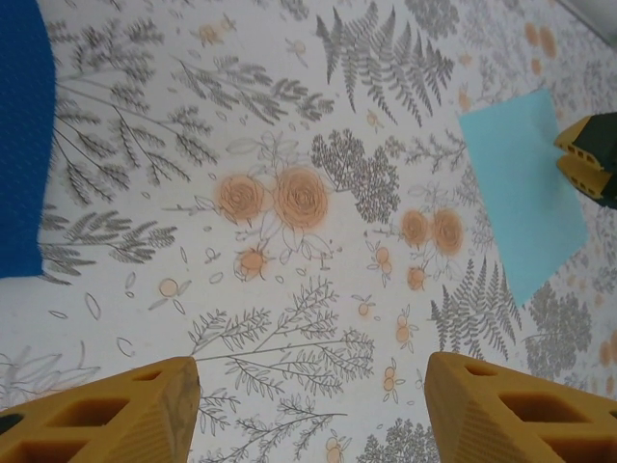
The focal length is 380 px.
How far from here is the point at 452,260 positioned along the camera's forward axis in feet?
1.058

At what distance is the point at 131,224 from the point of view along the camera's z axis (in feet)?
0.620

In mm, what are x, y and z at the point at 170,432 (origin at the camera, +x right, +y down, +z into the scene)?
(-27, 41, 77)

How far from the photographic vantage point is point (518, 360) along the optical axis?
363 mm

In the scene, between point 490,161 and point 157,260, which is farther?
point 490,161

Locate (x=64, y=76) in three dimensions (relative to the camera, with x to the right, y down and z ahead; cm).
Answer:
(-11.4, -7.4, 17.9)

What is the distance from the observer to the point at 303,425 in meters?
0.230

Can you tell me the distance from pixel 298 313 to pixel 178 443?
0.156 metres

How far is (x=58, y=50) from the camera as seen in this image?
178 millimetres

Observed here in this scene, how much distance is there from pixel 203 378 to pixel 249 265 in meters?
0.065

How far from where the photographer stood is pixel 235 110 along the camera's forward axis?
8.90 inches

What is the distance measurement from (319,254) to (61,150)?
0.501 feet

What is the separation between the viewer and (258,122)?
0.766ft

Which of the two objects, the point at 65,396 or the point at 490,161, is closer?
the point at 65,396

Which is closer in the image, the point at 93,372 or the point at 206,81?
the point at 93,372

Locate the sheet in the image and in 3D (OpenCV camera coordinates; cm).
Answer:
[521, 183], at (22.8, -5.0, 39.7)

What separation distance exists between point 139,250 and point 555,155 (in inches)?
18.57

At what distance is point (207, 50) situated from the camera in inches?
8.65
